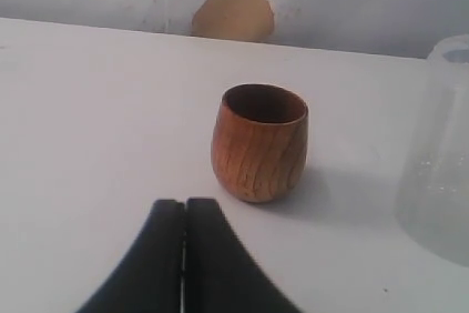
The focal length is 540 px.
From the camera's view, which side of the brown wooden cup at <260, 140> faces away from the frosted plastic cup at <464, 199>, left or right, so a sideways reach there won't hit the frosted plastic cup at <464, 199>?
left
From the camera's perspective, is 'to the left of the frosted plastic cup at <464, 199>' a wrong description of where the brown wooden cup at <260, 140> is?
no
